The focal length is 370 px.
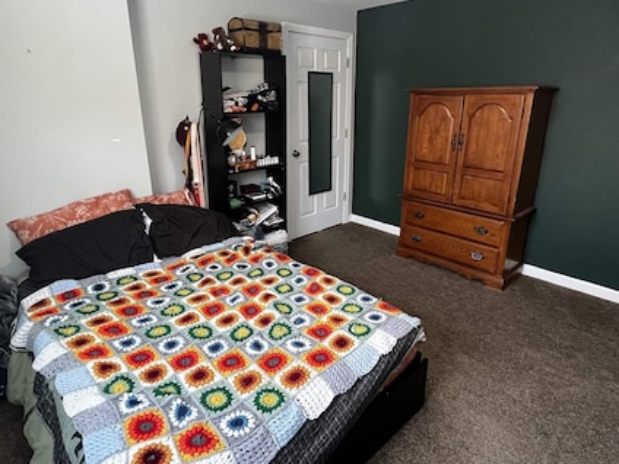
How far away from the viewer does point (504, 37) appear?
9.54 feet

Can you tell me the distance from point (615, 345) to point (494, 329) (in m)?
0.69

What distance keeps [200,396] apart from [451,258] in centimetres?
251

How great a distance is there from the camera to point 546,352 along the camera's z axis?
2292 mm

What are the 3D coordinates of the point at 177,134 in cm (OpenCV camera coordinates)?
(-101, -76, 278)

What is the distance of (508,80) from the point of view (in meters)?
2.97

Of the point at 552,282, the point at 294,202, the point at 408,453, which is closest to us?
the point at 408,453

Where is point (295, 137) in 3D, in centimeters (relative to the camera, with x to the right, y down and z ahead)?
(-14, -94, 357)

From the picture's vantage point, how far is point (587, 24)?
2.52 meters

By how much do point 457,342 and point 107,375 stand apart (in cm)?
196

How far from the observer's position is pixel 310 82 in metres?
3.55

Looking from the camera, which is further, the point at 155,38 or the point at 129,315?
the point at 155,38

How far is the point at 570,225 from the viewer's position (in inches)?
115

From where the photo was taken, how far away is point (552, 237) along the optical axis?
303 centimetres

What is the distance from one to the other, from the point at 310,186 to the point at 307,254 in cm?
77

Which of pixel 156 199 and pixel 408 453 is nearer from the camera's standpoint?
pixel 408 453

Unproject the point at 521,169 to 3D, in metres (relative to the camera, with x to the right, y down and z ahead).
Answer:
(1.56, -0.47, 2.68)

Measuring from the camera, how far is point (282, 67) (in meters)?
2.98

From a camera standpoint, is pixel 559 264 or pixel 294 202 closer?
pixel 559 264

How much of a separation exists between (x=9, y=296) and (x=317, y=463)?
6.15 feet

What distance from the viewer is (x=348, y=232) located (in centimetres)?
418

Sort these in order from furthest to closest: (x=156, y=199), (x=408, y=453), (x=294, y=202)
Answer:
(x=294, y=202) → (x=156, y=199) → (x=408, y=453)

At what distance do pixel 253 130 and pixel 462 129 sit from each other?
1.76 meters
